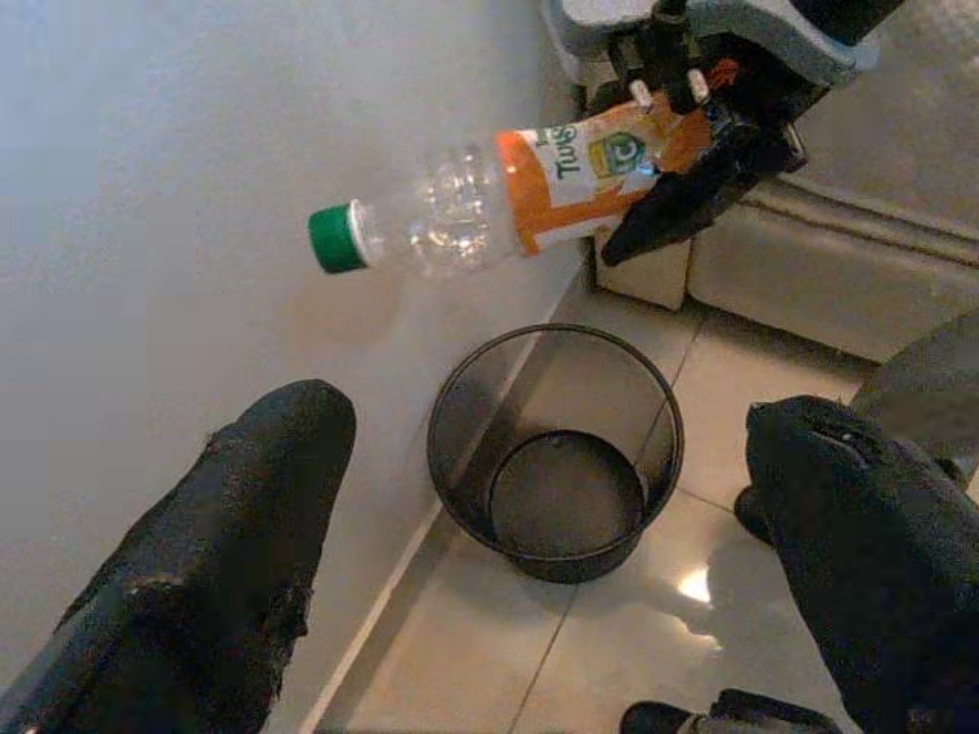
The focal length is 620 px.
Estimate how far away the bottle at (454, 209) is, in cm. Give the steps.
Physical size ≈ 16.7 cm
Opposite edges: (314, 246), (705, 145)
Apparent size = √((705 − 314)² + (246 − 145)²) = 404 px
Distance = focal length × physical size / apparent size = 620 × 16.7 / 404 = 25.6 cm
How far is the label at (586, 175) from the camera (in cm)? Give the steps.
Physical size ≈ 7.8 cm
Opposite edges: (509, 195), (705, 147)
Apparent size = √((705 − 509)² + (195 − 147)²) = 202 px
Distance = focal length × physical size / apparent size = 620 × 7.8 / 202 = 23.9 cm
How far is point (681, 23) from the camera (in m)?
0.16
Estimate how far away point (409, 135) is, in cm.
44.7
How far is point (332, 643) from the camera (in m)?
0.63
